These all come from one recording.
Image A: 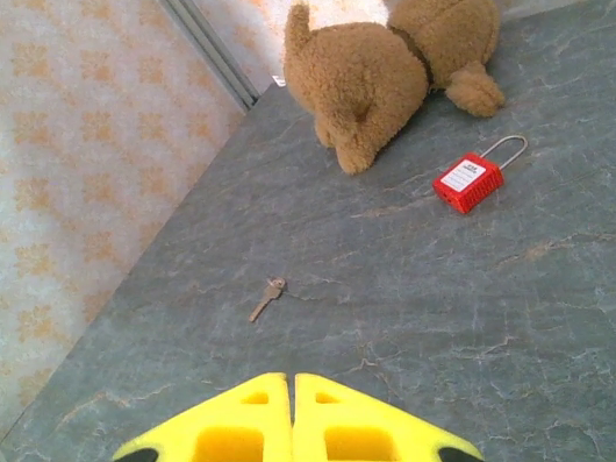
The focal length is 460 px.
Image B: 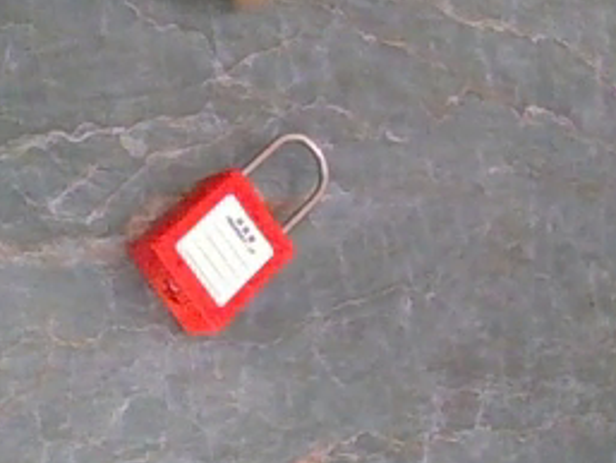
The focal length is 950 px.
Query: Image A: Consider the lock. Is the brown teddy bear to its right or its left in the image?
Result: left
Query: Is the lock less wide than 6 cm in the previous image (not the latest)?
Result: Yes
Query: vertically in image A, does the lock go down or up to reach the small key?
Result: down
